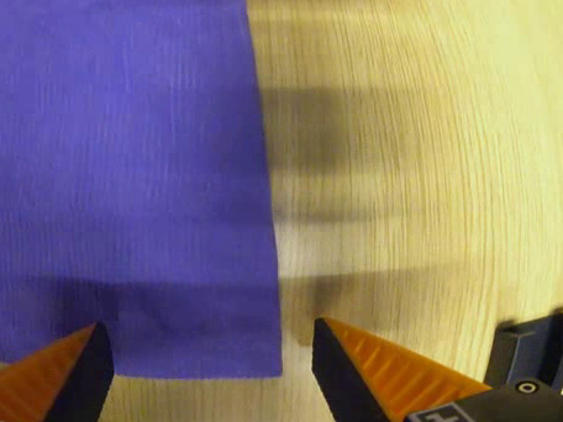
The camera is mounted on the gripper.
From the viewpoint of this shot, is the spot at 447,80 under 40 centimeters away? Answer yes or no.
yes
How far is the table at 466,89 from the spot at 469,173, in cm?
4.9 centimeters
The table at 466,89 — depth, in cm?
17.9 centimeters
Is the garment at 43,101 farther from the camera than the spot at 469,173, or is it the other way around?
the spot at 469,173
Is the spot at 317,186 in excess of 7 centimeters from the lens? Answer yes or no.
yes
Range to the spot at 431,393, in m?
0.100 meters
